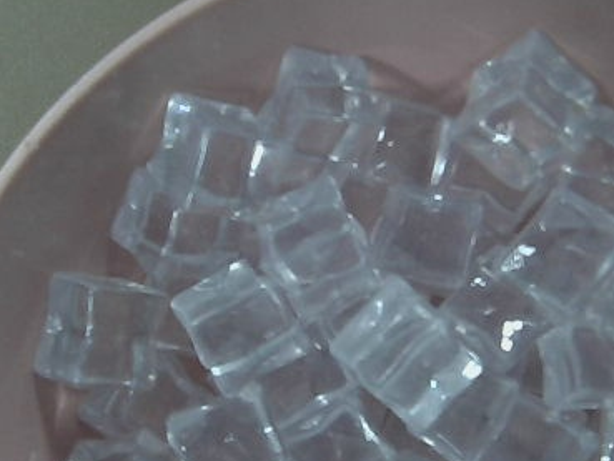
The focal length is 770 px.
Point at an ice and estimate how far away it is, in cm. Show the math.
Position in the image: (100, 315)
Edges: (89, 386), (111, 278)
Span in pixels = √((111 - 89)² + (386 - 278)²) = 110 px
True span ≈ 2.4 cm
Depth = focal length × true span / span in pixels = 770 × 2.4 / 110 = 16.8 cm
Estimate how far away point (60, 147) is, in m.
0.157
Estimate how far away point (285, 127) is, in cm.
17.5
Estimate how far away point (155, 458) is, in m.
0.174
